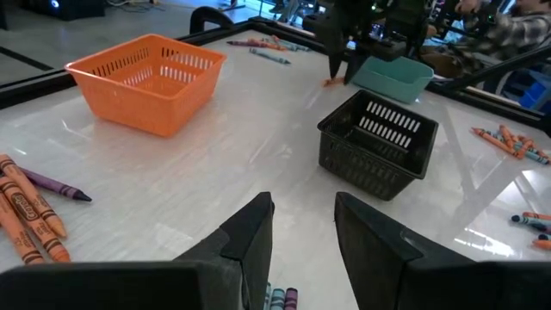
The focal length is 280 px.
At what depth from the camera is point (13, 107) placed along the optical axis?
0.295m

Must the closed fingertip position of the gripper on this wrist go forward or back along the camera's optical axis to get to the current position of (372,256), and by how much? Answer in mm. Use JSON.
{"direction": "back", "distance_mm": 37}

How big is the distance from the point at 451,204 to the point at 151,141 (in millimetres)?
344

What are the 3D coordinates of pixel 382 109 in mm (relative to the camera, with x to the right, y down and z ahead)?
(145, -67, 386)

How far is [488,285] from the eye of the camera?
37mm

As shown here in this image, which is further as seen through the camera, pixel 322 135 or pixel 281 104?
pixel 281 104

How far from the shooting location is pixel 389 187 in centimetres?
27.8

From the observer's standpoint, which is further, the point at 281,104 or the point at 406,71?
the point at 406,71

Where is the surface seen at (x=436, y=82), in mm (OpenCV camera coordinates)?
(374, -178, 651)

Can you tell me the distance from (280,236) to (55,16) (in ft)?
9.842

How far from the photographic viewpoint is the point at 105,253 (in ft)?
0.623

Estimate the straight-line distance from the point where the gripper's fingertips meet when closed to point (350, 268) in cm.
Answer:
2.9

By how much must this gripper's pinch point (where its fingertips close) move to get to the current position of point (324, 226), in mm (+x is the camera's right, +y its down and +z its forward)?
(32, 44, 144)

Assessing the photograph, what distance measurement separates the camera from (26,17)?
2.141m

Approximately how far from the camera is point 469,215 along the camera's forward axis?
1.022 ft

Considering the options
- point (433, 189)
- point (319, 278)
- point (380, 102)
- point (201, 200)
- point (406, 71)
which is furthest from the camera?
point (406, 71)

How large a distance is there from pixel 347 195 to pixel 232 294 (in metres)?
0.062

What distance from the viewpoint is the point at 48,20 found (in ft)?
7.224

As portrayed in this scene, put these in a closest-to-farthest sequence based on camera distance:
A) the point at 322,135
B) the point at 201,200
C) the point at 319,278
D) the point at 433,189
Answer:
the point at 319,278, the point at 201,200, the point at 322,135, the point at 433,189

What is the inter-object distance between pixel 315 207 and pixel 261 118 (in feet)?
0.543

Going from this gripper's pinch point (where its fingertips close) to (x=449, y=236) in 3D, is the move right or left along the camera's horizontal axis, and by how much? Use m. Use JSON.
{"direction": "right", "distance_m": 0.162}

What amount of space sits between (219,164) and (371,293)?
0.234 metres

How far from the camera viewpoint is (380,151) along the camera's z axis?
37.8 cm

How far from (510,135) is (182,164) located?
57.4cm

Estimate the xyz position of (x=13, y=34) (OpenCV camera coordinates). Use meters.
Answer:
(-1.767, -0.821, 1.847)

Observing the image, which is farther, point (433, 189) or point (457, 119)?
point (457, 119)

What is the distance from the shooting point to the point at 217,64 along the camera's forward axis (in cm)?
36.1
